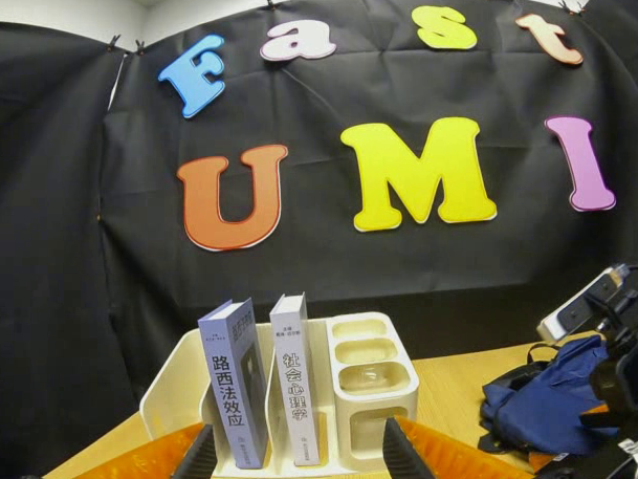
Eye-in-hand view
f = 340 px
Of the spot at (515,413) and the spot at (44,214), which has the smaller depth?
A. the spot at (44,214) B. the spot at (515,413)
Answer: B
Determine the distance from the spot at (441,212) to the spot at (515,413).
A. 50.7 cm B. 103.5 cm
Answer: A
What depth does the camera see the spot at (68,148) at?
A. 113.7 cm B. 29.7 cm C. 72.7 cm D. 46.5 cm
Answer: C
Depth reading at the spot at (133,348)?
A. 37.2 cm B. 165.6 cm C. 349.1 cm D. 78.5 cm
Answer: D
